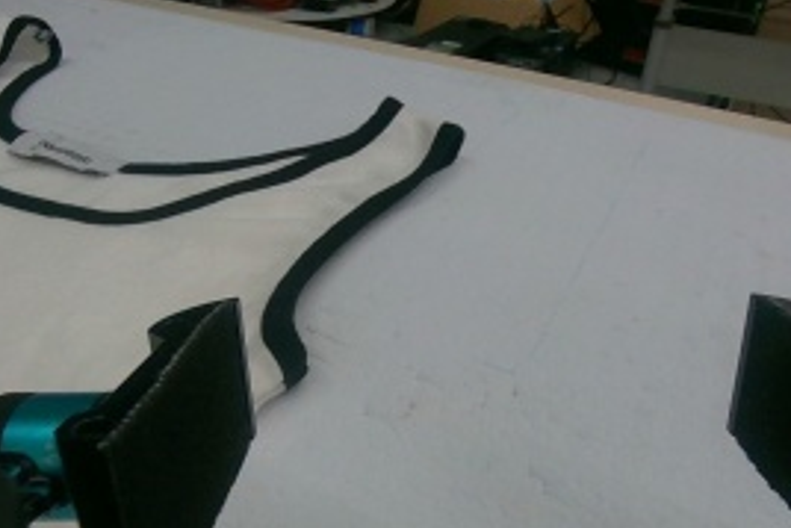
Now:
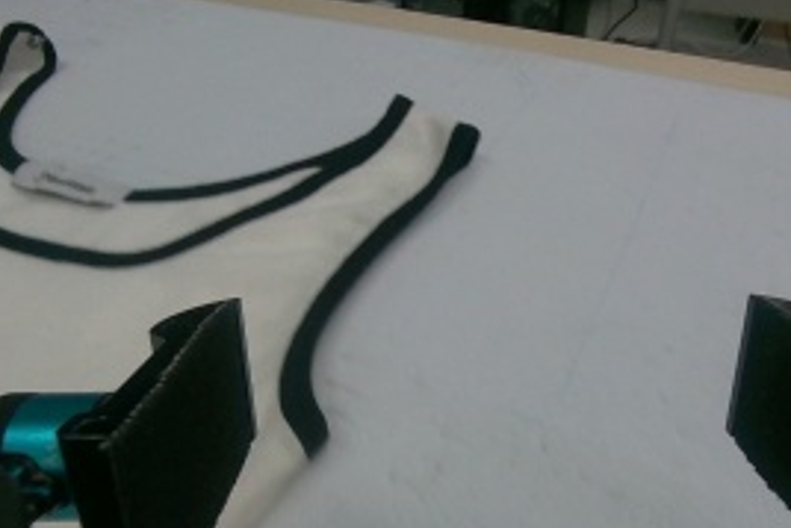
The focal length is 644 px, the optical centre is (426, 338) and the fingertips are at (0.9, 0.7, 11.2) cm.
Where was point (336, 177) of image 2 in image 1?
[325, 164]
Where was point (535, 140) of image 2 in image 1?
[516, 147]
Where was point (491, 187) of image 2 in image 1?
[471, 181]
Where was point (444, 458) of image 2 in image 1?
[418, 398]
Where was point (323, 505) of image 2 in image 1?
[299, 430]
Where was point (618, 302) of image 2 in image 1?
[589, 280]
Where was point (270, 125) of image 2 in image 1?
[263, 118]
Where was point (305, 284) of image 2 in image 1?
[291, 246]
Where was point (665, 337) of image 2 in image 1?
[632, 311]
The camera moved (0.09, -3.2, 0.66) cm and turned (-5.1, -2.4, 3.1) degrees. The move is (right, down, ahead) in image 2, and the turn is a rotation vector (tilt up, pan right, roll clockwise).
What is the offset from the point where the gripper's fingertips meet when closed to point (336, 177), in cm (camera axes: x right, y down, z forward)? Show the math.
Same point in image 1: (325, 164)
Lens distortion: small
Corrected for the turn = (325, 164) rotated by (5.1, 2.4, -3.1) degrees = (339, 107)
Disparity in y = 107 - 177 = -70 px
Pixels from centre = 107 - 338 = -231 px
Depth = (focal length * move down - pixels from centre * move ahead) / disparity = (644 * (-3.2) - (-231) * 0.66) / (-70) = (-2060.8 - (-152.46)) / (-70) = -1908.34 / (-70) = 27.3 cm
Right of the camera = (x - centre x) * depth / focal length = (336 - 426) * 27.3 / 644 = -3.8 cm
Down from the camera = (y - centre y) * depth / focal length = (177 - 338) * 27.3 / 644 = -6.8 cm
From the fingertips = (right, down, depth) - fingertips = (-3.8, -6.8, 27.3) - (0.9, 0.7, 11.2) = (-4.7, -7.5, 16.1) cm
Is that point where the fingertips would close? no
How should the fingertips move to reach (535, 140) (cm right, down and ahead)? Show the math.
Same point in image 1: (516, 147)
Lens distortion: small
Corrected for the turn = (516, 147) rotated by (5.1, 2.4, -3.1) degrees = (535, 76)
Disparity in y = 76 - 140 = -64 px
Pixels from centre = 76 - 338 = -262 px
Depth = (focal length * move down - pixels from centre * move ahead) / disparity = (644 * (-3.2) - (-262) * 0.66) / (-64) = (-2060.8 - (-172.92)) / (-64) = -1887.88 / (-64) = 29.5 cm
Right of the camera = (x - centre x) * depth / focal length = (535 - 426) * 29.5 / 644 = 5.0 cm
Down from the camera = (y - centre y) * depth / focal length = (140 - 338) * 29.5 / 644 = -9.1 cm
From the fingertips = (right, down, depth) - fingertips = (5.0, -9.1, 29.5) - (0.9, 0.7, 11.2) = (4.1, -9.8, 18.3) cm
Is that point where the fingertips would close? no
